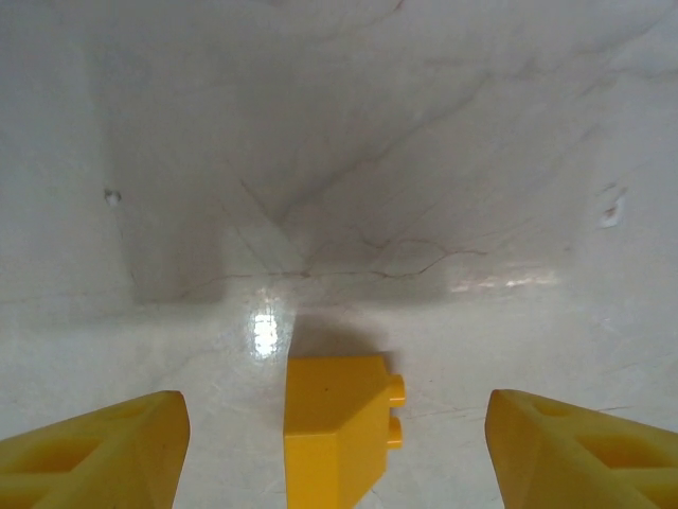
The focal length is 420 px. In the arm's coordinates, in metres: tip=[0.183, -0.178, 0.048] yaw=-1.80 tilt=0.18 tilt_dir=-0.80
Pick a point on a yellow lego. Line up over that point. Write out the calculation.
Yellow lego: pixel (331, 424)
Where the gripper would land: (324, 339)
Offset right in the image ~ 0.000 m
Offset up in the image ~ -0.007 m
Image right, in the arm's axes = (cos(yaw), sin(yaw)) = (cos(-1.80), sin(-1.80)) = (-0.227, -0.974)
Image up, in the arm's axes = (-sin(yaw), cos(yaw)) = (0.974, -0.227)
Move = offset right * image right + offset up * image up = 0.000 * (-0.227, -0.974) + (-0.007) * (0.974, -0.227) = (-0.007, 0.002) m
New position = tip + move = (0.183, -0.178) + (-0.007, 0.002) = (0.176, -0.176) m
Distance to move = sqrt((-0.007)**2 + 0.002**2) = 0.007 m
Lined up before the move (within 0.02 m)? 0.007 < 0.02, so yes
